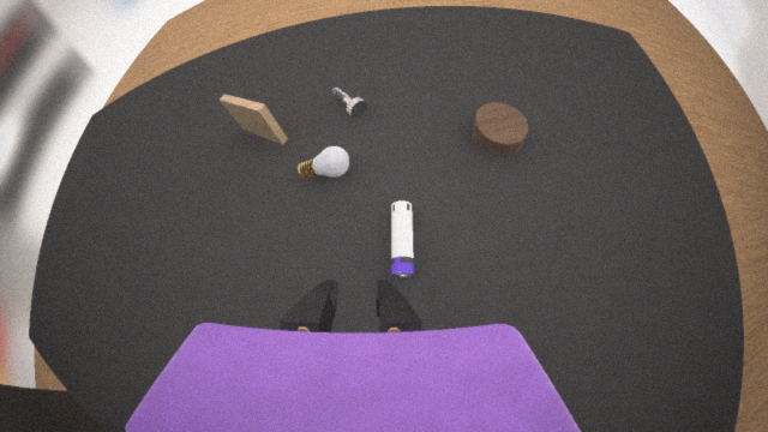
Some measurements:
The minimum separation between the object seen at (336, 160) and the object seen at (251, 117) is 56 millimeters.
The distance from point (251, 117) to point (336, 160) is 124 millimeters.
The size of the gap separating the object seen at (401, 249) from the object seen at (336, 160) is 61 millimeters.
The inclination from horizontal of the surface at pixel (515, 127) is 0°.
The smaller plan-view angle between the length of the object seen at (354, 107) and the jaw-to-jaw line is 52°.
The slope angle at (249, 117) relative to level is 90°.
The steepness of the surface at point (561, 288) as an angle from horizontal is 0°.
